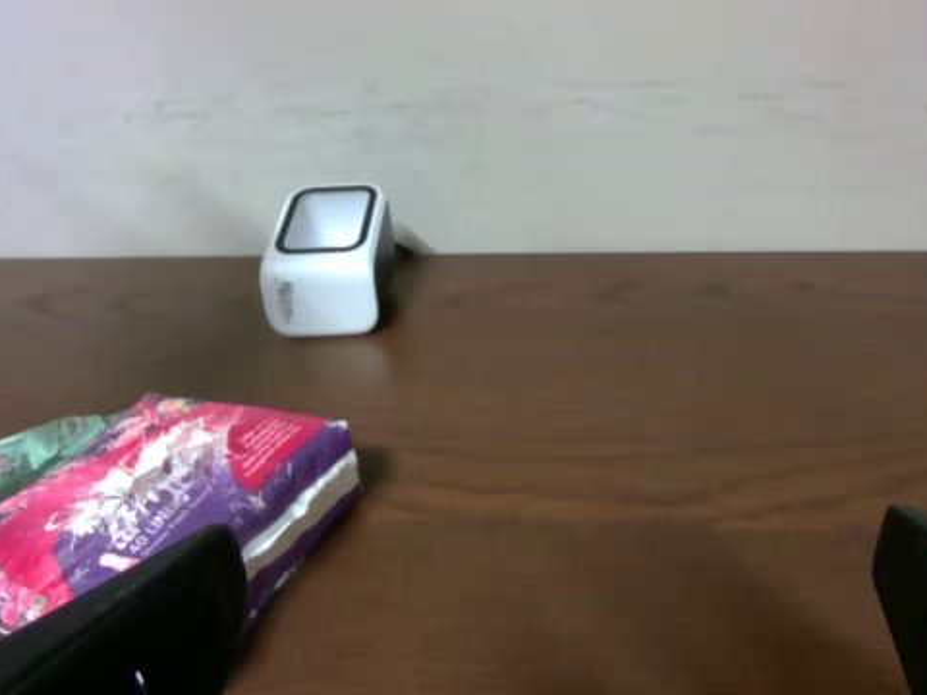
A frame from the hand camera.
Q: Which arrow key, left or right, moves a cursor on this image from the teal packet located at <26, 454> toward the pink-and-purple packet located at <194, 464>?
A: Right.
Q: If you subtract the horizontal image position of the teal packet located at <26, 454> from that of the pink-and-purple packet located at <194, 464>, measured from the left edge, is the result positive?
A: Yes.
